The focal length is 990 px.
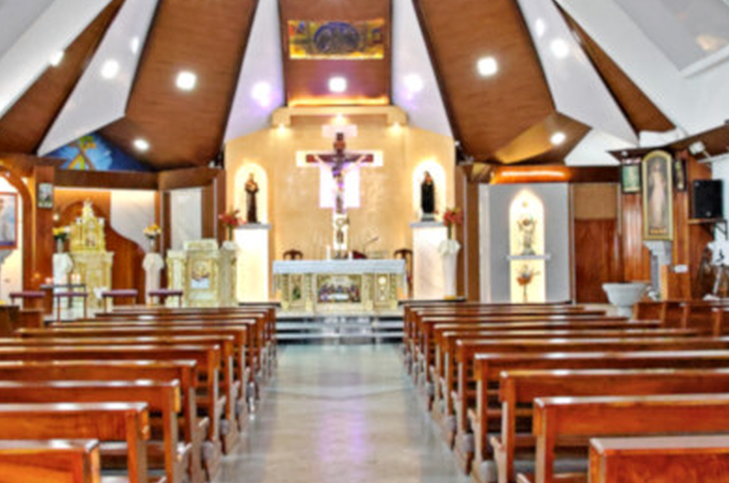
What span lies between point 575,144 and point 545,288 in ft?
8.87

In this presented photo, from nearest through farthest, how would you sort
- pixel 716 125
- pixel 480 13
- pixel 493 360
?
1. pixel 493 360
2. pixel 716 125
3. pixel 480 13

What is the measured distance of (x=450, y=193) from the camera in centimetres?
1858

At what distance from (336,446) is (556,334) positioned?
178cm

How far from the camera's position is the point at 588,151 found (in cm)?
1833

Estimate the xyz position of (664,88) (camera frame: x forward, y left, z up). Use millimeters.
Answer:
(13746, -4169, 2134)

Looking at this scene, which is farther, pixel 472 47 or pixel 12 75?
pixel 472 47

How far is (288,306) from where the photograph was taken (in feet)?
50.9

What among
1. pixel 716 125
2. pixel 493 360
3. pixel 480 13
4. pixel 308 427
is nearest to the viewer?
pixel 493 360

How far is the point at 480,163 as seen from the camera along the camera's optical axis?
18.3 meters

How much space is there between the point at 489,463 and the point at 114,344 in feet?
8.55

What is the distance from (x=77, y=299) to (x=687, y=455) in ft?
53.1

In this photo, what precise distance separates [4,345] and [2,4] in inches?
297

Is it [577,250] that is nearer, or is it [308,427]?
[308,427]

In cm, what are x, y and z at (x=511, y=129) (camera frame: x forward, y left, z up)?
(1790, -267, 204)

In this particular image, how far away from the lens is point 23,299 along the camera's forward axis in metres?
15.6

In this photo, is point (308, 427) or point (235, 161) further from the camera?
point (235, 161)

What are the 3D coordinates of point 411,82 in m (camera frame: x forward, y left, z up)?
(18.37, -0.87, 2.98)

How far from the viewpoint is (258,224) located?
1843cm

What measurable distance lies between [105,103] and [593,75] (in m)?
8.33

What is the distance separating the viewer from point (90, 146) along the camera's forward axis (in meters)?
18.6

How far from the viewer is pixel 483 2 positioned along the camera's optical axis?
52.1ft

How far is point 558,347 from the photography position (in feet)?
18.9
